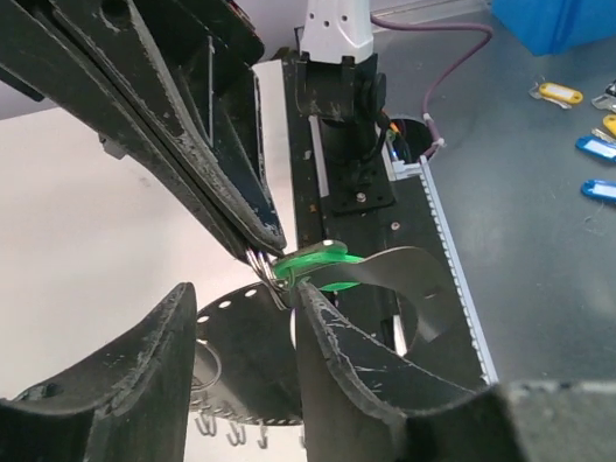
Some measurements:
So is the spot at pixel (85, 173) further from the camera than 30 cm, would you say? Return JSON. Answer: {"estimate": true}
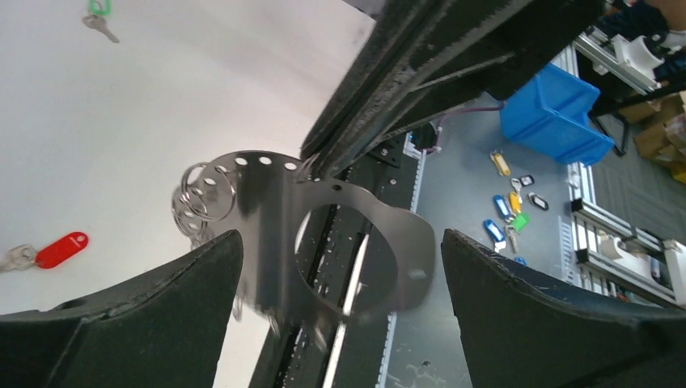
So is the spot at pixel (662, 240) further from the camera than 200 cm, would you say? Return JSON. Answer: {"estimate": false}
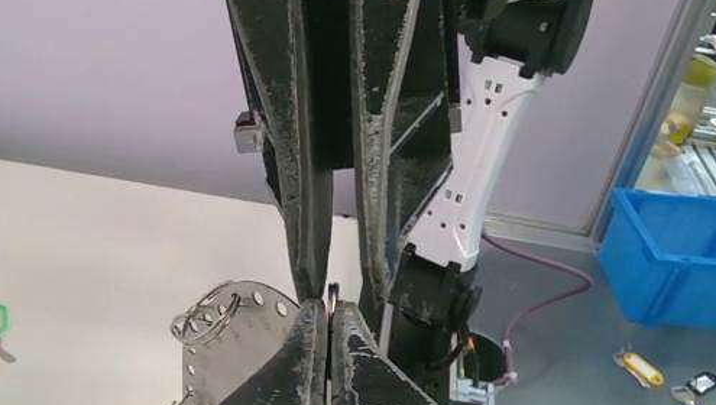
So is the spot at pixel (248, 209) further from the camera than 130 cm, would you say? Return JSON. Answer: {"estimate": false}
